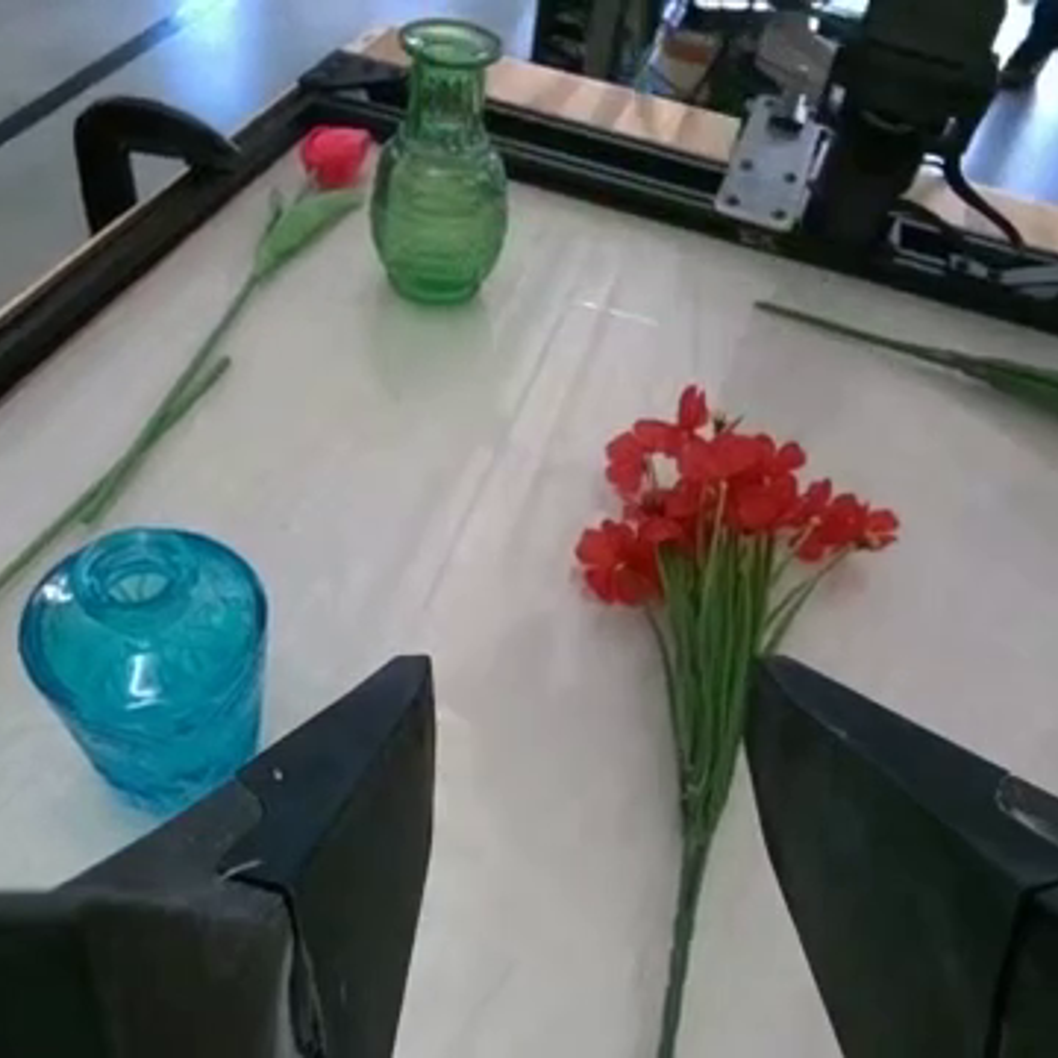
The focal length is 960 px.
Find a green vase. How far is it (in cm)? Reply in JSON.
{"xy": [439, 204], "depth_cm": 48.1}
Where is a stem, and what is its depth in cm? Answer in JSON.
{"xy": [692, 847], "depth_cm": 33.1}
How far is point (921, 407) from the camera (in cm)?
51.9
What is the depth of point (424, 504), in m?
0.429
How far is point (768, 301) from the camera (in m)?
0.569
